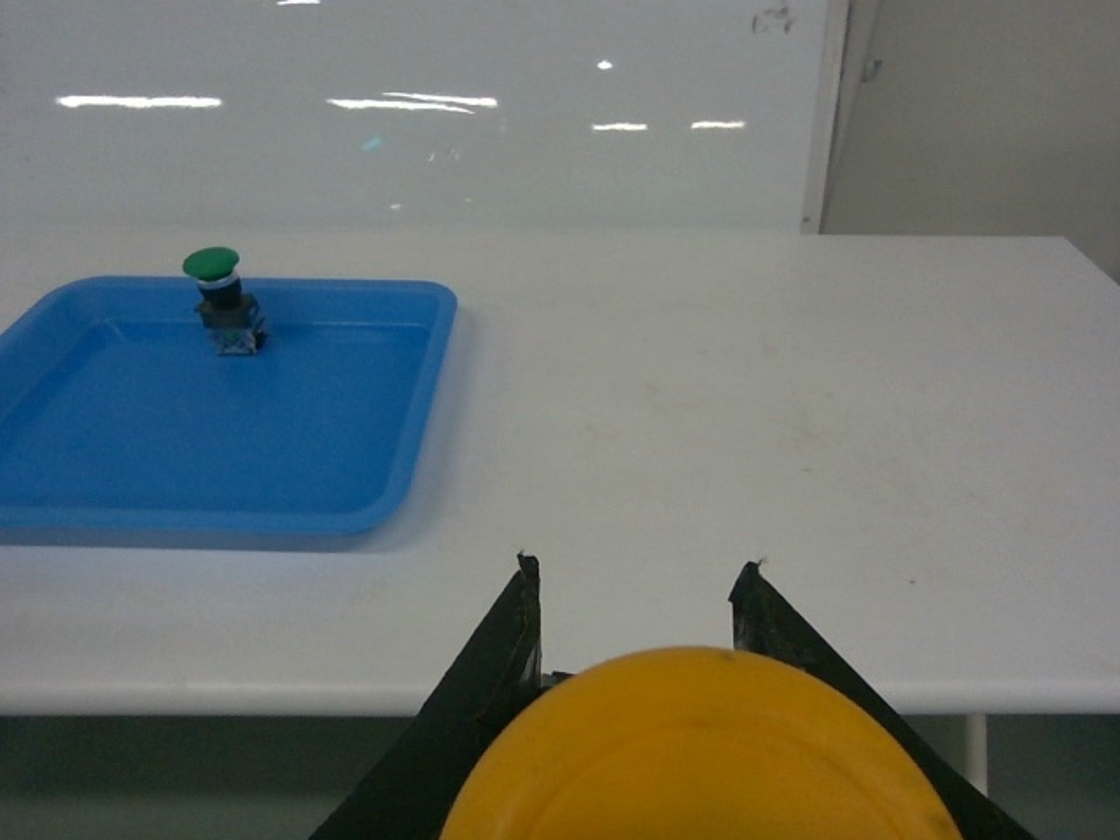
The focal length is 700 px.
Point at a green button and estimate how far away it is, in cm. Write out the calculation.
Position in the image: (212, 263)
Edge pixels: (182, 264), (237, 264)
Size in the image = 237 − 182 = 55 px
True size ≈ 3.8 cm
Depth = focal length × true size ÷ size in the image = 700 × 3.8 ÷ 55 = 48.4 cm
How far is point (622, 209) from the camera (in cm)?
71.3
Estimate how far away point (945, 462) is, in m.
0.465
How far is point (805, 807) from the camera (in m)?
0.065
